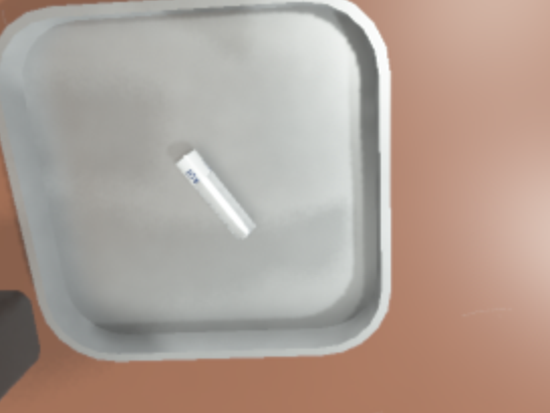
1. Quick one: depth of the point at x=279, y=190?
Around 8.5 in
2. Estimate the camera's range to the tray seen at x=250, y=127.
Around 8.2 in
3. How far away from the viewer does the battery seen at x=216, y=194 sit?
Around 8.2 in
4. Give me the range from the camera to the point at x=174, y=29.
Around 7.8 in
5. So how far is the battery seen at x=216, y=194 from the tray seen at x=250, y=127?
Around 1.3 in
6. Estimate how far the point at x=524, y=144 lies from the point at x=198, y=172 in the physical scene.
Around 5.6 in
